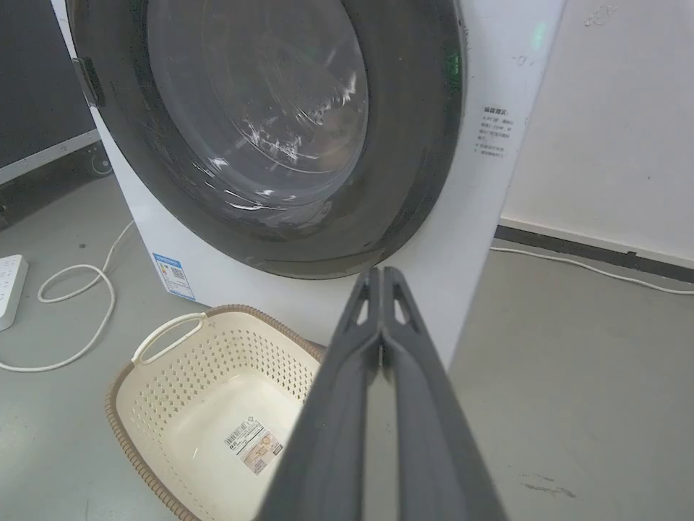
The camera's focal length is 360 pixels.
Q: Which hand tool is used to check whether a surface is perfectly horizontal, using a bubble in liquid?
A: A spirit level
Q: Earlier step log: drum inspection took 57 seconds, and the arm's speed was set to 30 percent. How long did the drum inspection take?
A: The drum inspection took 57 seconds.
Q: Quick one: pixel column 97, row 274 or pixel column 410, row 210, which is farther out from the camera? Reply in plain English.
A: Checking pixel column 410, row 210 against pixel column 97, row 274, the farther from the camera turns out to be pixel column 97, row 274.
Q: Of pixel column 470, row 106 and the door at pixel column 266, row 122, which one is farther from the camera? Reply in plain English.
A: Of the door at pixel column 266, row 122 and pixel column 470, row 106, the camera is farther from the door at pixel column 266, row 122.
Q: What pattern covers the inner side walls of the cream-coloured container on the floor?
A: Rows of small holes
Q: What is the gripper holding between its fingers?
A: Nothing
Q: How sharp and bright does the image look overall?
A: The image is fairly soft and slightly hazy, with moderate indoor light.
